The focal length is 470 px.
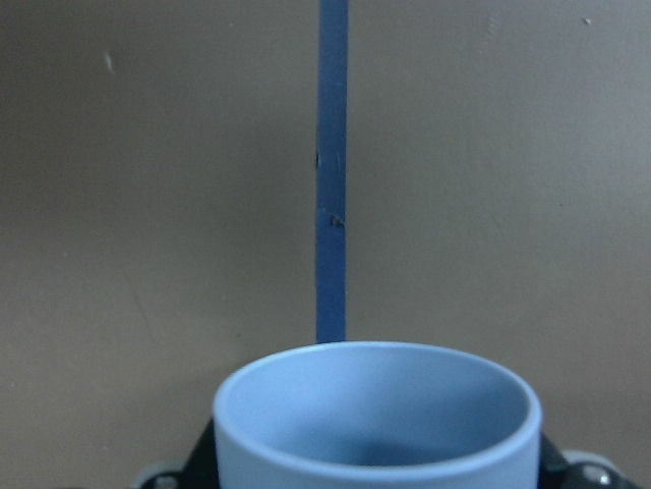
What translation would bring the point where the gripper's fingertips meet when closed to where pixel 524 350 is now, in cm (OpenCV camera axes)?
(5.8, -2.0, 0.8)

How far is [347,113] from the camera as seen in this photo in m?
0.165

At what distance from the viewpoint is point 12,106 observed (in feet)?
0.507

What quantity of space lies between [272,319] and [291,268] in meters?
0.018

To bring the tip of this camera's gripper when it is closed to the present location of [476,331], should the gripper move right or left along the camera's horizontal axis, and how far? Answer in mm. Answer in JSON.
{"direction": "right", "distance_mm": 41}

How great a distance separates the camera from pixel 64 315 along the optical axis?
0.154m

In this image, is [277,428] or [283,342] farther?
[283,342]

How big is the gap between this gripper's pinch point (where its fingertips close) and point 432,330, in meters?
0.038

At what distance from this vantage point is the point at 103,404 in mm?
154

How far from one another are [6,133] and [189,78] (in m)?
0.062

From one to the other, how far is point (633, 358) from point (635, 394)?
0.013 m

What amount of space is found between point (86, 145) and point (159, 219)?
34mm

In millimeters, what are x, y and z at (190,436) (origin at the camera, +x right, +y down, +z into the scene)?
(-45, 63, 156)

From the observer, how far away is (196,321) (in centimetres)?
15.8

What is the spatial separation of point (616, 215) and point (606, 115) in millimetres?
37

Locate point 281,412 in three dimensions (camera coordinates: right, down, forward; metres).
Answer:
(-0.014, 0.051, 0.145)

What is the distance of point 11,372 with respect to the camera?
0.152 m

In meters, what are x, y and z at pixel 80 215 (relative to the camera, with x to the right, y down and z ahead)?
(-0.081, -0.010, 0.155)

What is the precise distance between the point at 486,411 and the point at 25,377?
14.8 cm

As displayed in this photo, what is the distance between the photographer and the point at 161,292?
6.18 inches

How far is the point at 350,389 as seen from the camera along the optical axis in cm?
15.2

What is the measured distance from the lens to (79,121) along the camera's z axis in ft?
0.513

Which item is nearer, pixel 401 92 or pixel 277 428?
pixel 277 428
